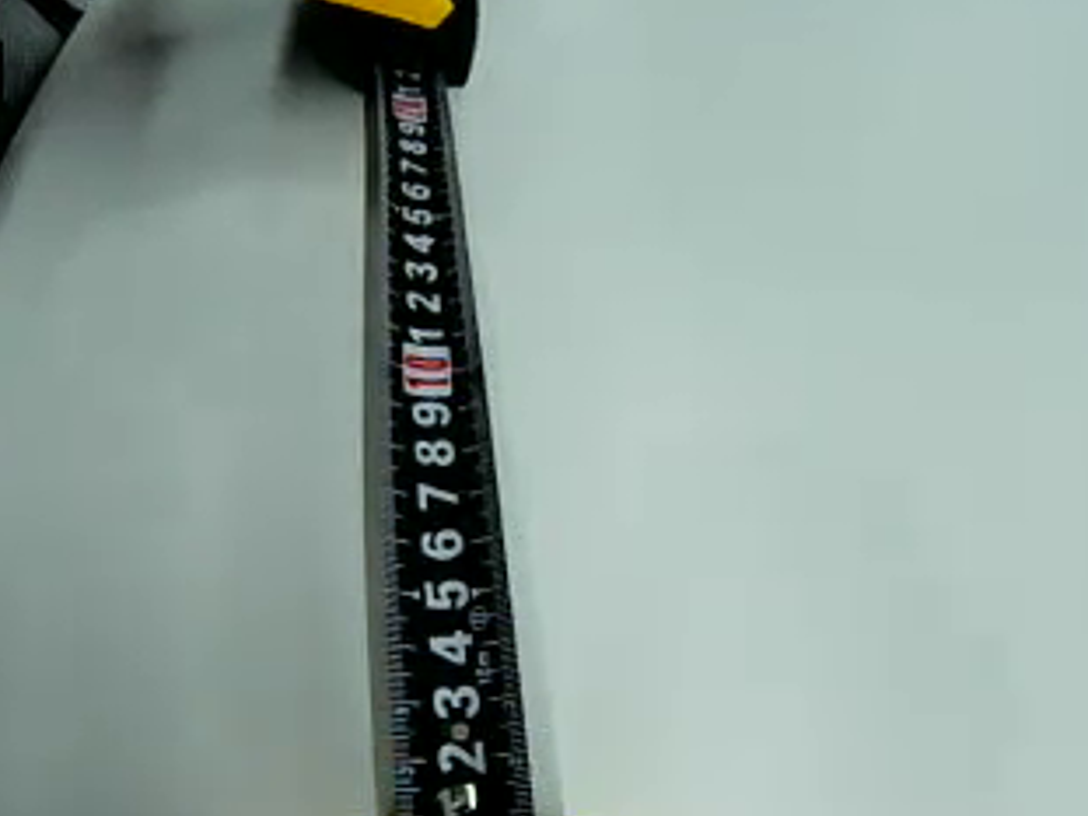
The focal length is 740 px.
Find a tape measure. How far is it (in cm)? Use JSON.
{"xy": [460, 786], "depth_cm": 11.1}
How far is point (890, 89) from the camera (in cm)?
22.0
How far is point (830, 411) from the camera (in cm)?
16.3
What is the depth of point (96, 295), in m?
0.184
